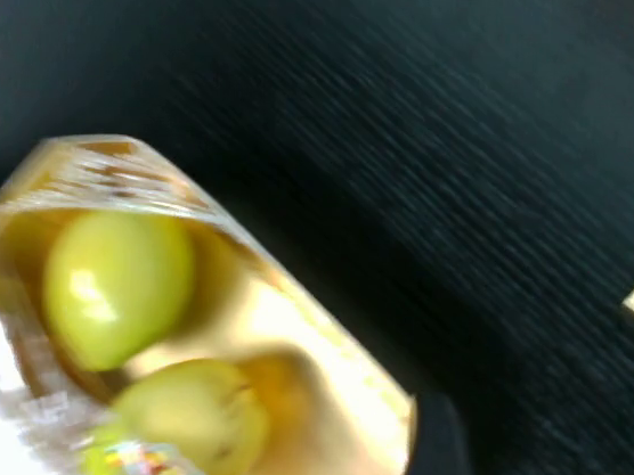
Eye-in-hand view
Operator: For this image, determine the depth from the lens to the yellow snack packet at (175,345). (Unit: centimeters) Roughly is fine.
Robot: 28 centimeters
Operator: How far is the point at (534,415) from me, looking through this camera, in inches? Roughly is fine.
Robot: 9 inches
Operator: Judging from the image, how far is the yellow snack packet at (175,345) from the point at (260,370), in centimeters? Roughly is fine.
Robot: 4 centimeters
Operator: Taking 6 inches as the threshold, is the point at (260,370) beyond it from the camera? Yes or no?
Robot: yes
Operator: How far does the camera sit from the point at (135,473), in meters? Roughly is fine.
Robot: 0.22 meters
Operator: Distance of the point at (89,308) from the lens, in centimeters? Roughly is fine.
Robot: 24 centimeters
